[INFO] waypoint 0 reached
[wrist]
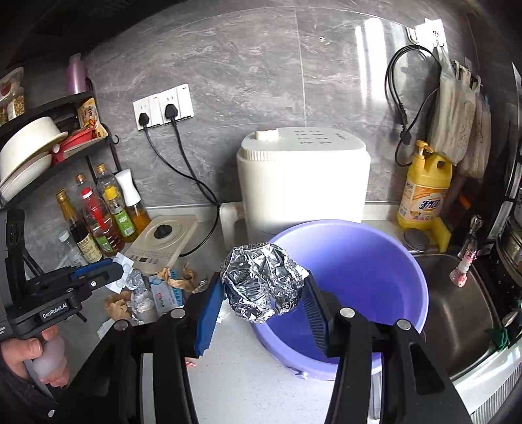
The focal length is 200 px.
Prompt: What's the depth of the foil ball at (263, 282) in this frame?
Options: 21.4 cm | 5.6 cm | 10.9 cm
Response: 10.9 cm

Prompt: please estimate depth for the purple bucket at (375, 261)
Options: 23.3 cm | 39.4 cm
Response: 23.3 cm

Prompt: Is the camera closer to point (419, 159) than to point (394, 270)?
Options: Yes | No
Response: No

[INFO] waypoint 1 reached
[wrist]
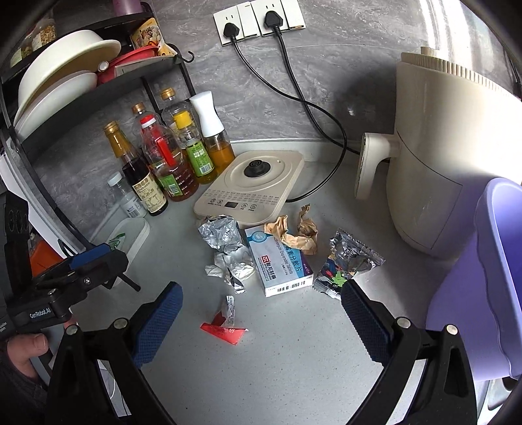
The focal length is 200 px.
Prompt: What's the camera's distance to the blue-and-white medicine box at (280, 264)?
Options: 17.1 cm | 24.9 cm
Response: 24.9 cm

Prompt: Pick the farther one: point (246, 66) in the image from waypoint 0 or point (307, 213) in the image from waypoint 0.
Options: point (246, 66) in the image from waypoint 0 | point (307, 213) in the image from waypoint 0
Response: point (246, 66) in the image from waypoint 0

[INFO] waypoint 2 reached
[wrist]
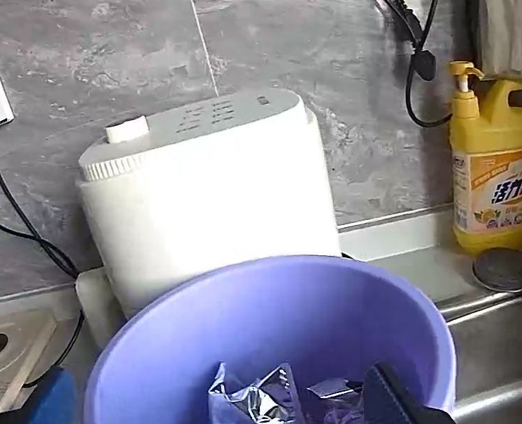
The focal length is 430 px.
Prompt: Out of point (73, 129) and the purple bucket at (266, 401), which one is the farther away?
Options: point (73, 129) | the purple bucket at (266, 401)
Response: point (73, 129)

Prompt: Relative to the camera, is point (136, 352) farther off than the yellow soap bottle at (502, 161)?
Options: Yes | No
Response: No

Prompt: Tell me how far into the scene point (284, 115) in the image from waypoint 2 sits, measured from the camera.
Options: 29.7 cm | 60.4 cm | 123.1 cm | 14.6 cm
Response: 29.7 cm

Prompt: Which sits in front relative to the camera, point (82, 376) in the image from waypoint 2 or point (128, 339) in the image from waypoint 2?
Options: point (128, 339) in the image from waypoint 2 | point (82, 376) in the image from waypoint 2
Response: point (128, 339) in the image from waypoint 2

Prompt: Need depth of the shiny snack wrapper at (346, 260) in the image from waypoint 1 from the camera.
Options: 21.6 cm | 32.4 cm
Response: 21.6 cm

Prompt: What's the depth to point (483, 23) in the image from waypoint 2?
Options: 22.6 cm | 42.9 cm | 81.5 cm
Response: 42.9 cm

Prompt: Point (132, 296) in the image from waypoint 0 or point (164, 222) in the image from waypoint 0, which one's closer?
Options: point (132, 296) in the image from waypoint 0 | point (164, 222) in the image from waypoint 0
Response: point (132, 296) in the image from waypoint 0

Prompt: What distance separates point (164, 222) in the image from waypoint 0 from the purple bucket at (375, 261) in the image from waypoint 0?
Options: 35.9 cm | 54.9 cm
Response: 54.9 cm

